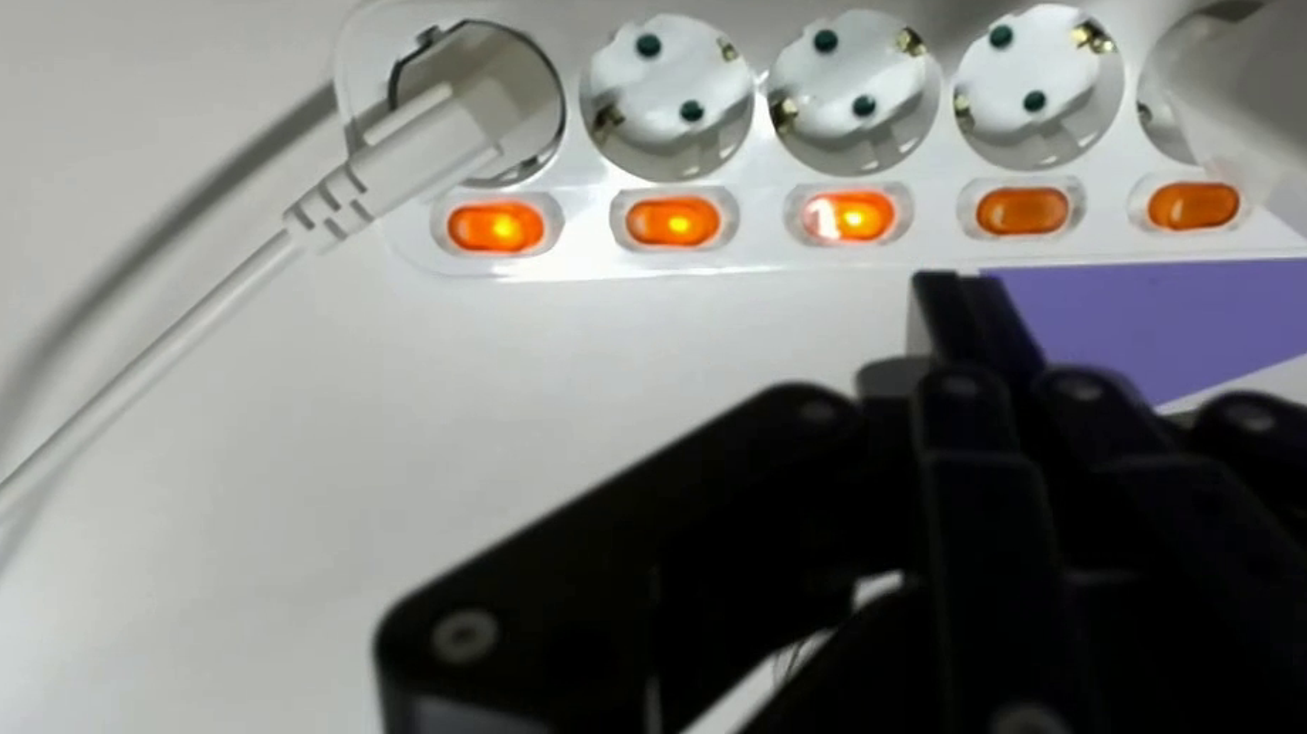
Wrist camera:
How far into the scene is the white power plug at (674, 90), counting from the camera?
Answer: 25.1 centimeters or so.
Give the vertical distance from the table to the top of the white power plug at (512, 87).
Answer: Its top is 5.7 centimeters up.
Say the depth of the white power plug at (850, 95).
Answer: Close to 25.2 centimeters.
